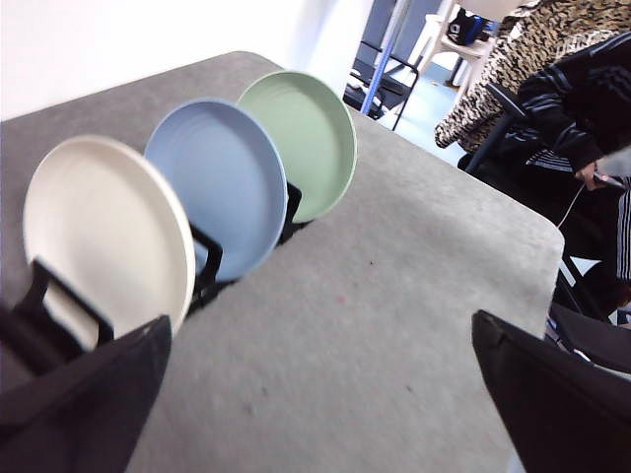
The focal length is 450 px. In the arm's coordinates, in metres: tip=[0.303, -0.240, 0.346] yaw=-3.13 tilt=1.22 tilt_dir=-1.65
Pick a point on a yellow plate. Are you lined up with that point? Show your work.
Yellow plate: pixel (100, 232)
Where the gripper would land if lowered vertically: below the image
Offset right in the image ≈ -0.177 m
Offset up in the image ≈ 0.267 m
Image right, in the arm's axes = (cos(yaw), sin(yaw)) = (cos(-3.13), sin(-3.13)) = (-1.000, -0.012)
Image up, in the arm's axes = (-sin(yaw), cos(yaw)) = (0.012, -1.000)
Move = offset right · image right + offset up · image up = -0.177 · (-1.000, -0.012) + 0.267 · (0.012, -1.000) = (0.180, -0.265) m
Target = tip + move = (0.303, -0.240) + (0.180, -0.265) = (0.483, -0.505) m
Length of the move = √(0.180² + (-0.265)²) = 0.320 m
Lined up (within 0.02 m)? 0.320 ≥ 0.02, so no
